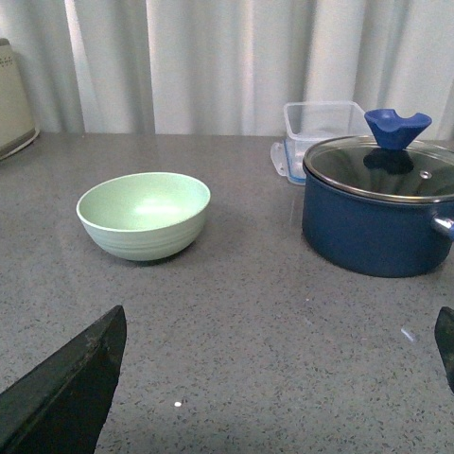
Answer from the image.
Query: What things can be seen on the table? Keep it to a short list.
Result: Bowl, lidded pot, clear plastic container, part of a beige object
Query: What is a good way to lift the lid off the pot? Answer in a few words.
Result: Grip the blue knob and lift straight up
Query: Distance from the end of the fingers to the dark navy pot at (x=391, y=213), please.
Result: About 0.262m
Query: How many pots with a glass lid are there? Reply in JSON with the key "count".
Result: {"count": 1}
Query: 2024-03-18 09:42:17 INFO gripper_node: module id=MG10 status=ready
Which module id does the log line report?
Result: The log line reports module id MG10.
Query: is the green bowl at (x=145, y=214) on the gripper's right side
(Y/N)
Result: N
